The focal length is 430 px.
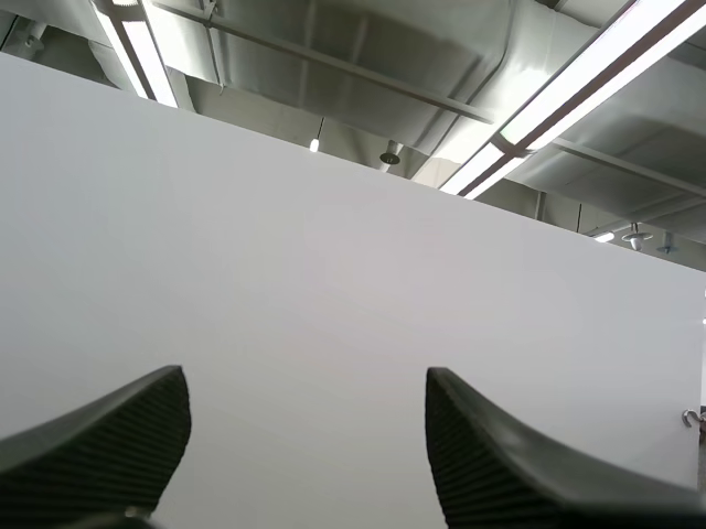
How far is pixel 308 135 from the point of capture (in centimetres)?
325.0

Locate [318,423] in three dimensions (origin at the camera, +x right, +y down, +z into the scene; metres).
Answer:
(-0.025, 0.103, 0.283)

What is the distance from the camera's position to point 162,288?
0.287 m

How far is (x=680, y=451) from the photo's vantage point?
0.332 metres

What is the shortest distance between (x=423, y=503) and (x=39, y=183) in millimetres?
339

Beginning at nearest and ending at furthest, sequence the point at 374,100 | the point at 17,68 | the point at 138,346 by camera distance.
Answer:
the point at 138,346
the point at 17,68
the point at 374,100

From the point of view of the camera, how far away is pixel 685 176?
73.02 inches

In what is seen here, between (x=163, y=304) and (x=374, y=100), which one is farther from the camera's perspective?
(x=374, y=100)

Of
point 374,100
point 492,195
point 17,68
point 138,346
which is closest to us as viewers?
point 138,346

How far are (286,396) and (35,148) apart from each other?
0.247m

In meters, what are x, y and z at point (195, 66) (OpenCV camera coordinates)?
(-0.858, -1.087, 2.276)

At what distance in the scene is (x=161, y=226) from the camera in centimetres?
29.9

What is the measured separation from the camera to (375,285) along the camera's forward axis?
319mm

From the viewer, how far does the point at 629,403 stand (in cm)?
33.6

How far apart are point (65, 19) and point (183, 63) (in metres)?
0.601

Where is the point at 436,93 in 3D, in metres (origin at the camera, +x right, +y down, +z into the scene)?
(0.348, -0.760, 1.840)

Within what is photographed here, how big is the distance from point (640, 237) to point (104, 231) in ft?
10.330

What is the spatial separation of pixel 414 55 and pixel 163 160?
1621 mm

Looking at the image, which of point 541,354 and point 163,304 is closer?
point 163,304

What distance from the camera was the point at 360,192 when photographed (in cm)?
33.7

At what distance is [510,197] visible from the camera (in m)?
3.301

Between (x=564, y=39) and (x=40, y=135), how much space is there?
1781mm

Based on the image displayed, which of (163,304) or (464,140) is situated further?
(464,140)
